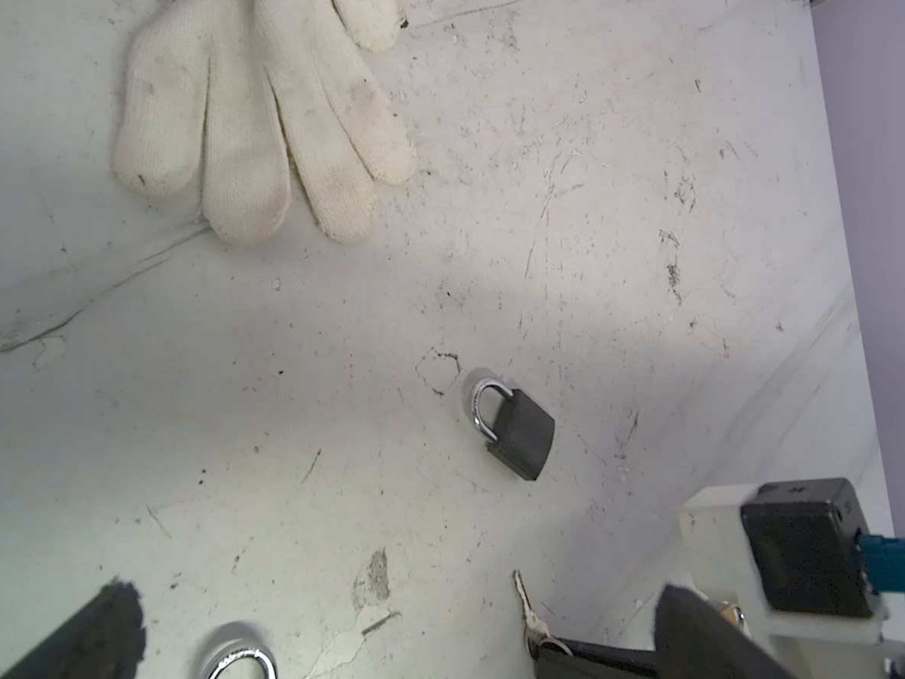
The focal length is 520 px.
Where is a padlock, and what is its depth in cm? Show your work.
Position in the image: (521, 435)
Opposite edges: (472, 394), (547, 455)
Size in the image = √((547 - 472)² + (455 - 394)²) = 97 px
Physical size ≈ 4.5 cm
Depth = focal length · physical size / size in the image = 520 · 4.5 / 97 = 24.1 cm
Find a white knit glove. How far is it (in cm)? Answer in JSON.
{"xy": [250, 41], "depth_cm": 19.6}
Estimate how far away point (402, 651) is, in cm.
21.0
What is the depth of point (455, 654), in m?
0.223
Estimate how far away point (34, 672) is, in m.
0.072
